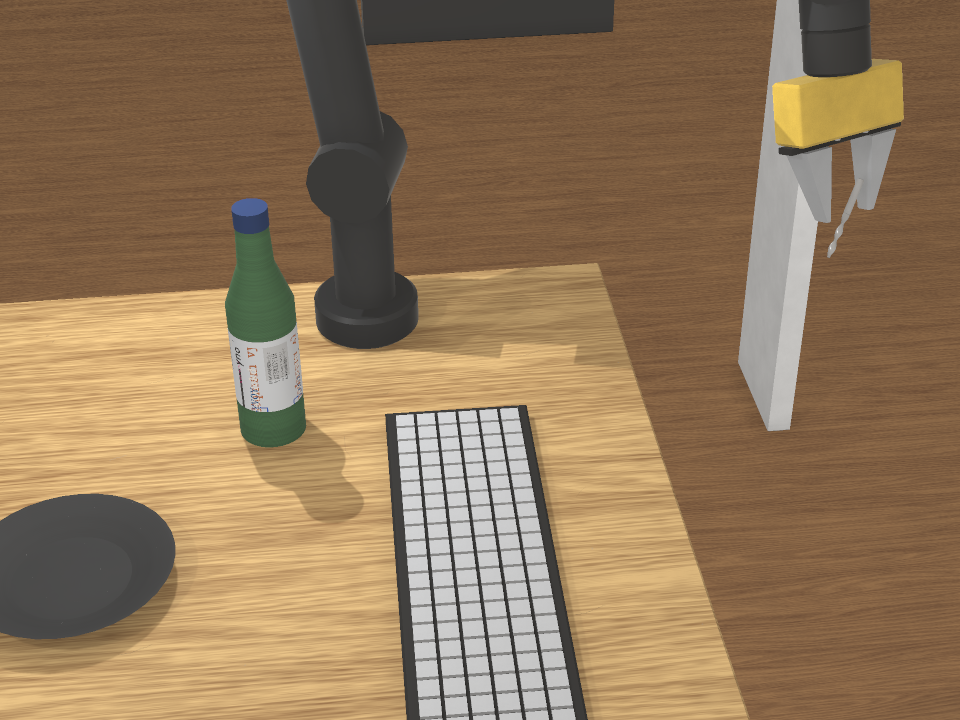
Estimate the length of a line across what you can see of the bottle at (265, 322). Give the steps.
Physical size: about 5.9 cm
Edge pixels: (228, 326), (296, 319)
Size in the image = sqrt((296 - 228)^2 + (326 - 319)^2) = 68 px
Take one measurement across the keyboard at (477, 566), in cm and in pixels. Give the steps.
Physical size: about 13.0 cm
Edge pixels: (396, 573), (556, 561)
Size in the image = sqrt((556 - 396)^2 + (573 - 561)^2) = 160 px
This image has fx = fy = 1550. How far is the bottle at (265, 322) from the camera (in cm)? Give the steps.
Depth = focal length * physical size / size in the image = 1550 * 5.9 / 68 = 134.5 cm
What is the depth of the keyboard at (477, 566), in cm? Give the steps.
Depth = focal length * physical size / size in the image = 1550 * 13.0 / 160 = 125.9 cm
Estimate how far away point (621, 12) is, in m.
4.494
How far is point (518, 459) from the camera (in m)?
1.354
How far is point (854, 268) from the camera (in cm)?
335.0
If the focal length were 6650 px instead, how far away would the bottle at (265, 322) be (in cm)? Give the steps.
Depth = focal length * physical size / size in the image = 6650 * 5.9 / 68 = 577.0 cm
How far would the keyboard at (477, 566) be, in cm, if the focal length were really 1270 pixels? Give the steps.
Depth = focal length * physical size / size in the image = 1270 * 13.0 / 160 = 103.2 cm
